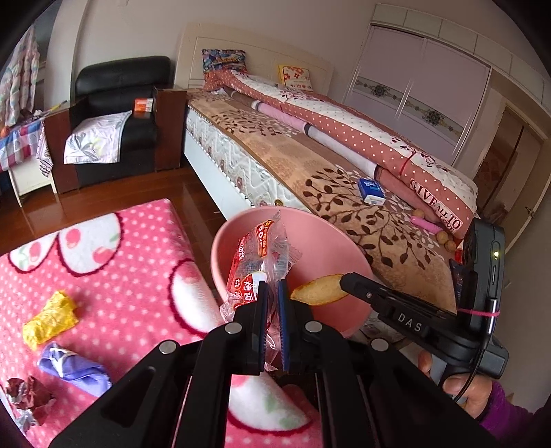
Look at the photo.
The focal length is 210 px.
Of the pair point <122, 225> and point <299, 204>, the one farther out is point <299, 204>.
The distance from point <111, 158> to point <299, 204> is 111.0 cm.
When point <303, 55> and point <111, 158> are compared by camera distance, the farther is point <303, 55>.
